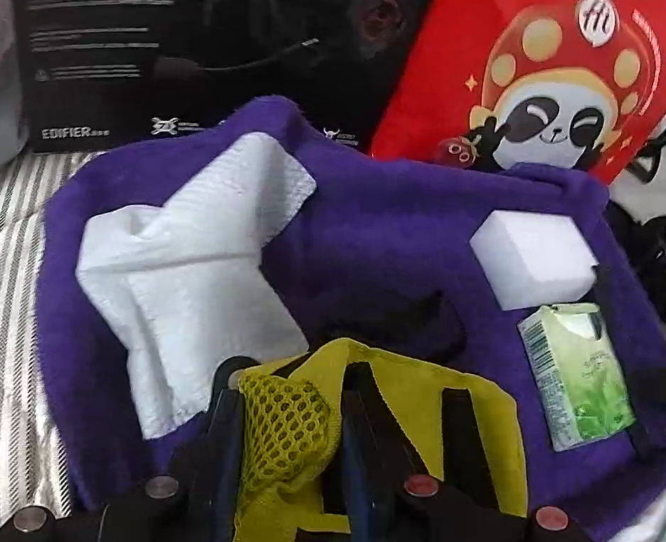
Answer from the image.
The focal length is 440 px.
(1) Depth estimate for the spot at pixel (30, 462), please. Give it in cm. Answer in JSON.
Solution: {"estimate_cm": 12.4}
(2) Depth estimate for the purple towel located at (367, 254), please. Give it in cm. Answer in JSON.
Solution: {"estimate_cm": 22.5}
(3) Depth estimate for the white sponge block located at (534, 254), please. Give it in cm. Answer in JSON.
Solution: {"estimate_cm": 22.7}
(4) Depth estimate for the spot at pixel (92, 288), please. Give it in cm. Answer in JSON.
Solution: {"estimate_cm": 13.0}
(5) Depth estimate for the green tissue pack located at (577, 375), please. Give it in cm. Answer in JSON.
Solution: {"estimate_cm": 19.3}
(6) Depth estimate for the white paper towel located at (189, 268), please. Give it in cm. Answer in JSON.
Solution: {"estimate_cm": 13.7}
